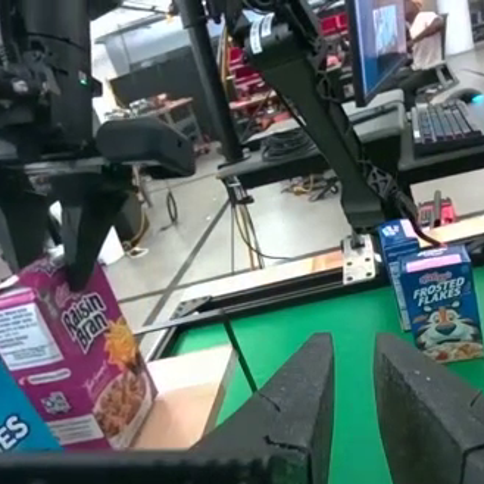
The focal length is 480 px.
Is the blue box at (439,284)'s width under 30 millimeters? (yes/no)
no
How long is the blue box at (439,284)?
roughly 126 millimeters
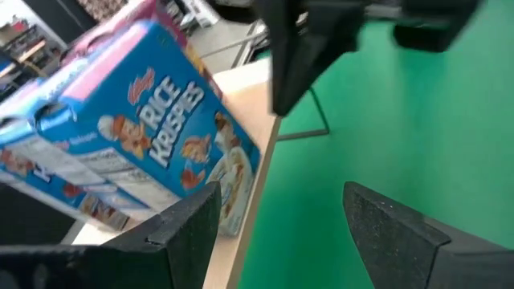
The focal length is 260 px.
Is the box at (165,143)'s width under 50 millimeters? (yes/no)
no
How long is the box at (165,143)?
roughly 121 millimeters
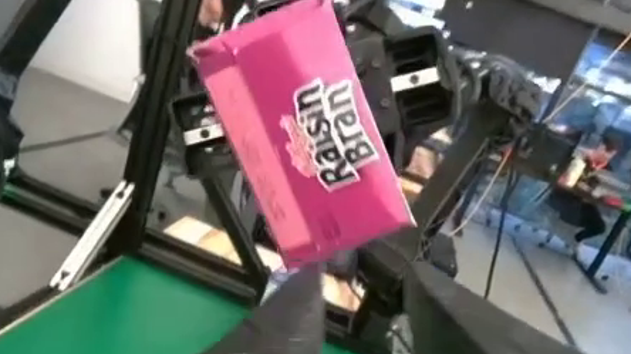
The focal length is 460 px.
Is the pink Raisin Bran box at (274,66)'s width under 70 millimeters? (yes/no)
yes
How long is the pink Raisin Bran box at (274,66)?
roughly 68 millimeters
